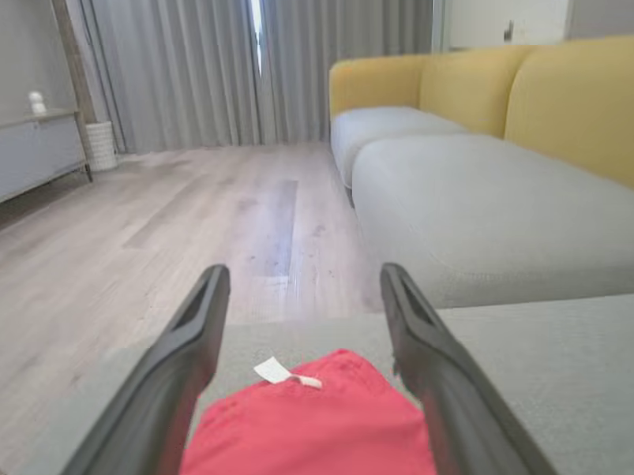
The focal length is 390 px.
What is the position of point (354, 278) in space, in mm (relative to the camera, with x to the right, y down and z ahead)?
(125, 134, 1266)

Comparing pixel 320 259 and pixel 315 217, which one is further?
pixel 315 217

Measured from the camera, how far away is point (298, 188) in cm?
224.4

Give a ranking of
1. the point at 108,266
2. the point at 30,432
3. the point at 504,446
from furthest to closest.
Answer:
1. the point at 108,266
2. the point at 30,432
3. the point at 504,446

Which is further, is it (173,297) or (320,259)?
(320,259)

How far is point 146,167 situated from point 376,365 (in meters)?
3.02

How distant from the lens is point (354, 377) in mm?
328

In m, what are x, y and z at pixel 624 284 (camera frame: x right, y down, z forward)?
(0.469, 0.072, 0.591)

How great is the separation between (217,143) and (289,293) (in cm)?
280.4

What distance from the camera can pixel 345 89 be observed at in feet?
8.89

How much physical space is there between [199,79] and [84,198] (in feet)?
5.47

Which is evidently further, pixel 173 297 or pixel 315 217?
pixel 315 217

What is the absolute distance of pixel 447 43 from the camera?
117.31 inches

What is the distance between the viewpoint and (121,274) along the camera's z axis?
4.484 feet

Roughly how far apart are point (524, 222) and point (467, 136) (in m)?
0.85

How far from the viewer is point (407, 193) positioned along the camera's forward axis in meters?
0.94

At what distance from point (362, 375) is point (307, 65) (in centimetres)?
349.9

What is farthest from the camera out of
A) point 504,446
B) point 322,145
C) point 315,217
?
point 322,145

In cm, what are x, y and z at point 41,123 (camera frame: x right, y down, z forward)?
(-158.1, -65.8, 213.4)

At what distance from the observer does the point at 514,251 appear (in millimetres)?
627

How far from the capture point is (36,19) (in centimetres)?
262.6

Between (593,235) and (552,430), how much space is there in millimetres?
487

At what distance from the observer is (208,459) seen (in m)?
0.23
